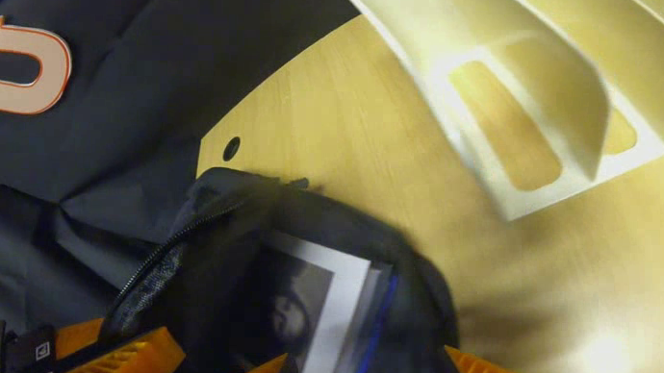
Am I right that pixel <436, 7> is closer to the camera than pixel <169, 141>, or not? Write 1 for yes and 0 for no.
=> 1
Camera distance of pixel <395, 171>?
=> 28.3 centimetres.
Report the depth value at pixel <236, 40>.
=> 46.1 centimetres.
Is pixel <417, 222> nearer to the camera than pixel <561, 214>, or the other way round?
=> Pixel <561, 214>.
